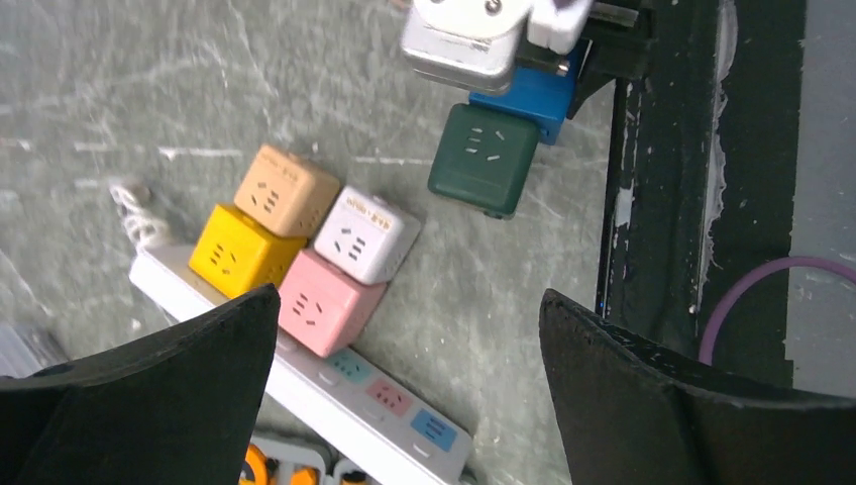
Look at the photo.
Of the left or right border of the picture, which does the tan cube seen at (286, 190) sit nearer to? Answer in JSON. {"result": "left"}
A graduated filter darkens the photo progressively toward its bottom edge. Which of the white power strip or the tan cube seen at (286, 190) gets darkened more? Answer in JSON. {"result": "the white power strip"}
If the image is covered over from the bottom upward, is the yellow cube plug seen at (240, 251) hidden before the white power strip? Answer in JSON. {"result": "no"}
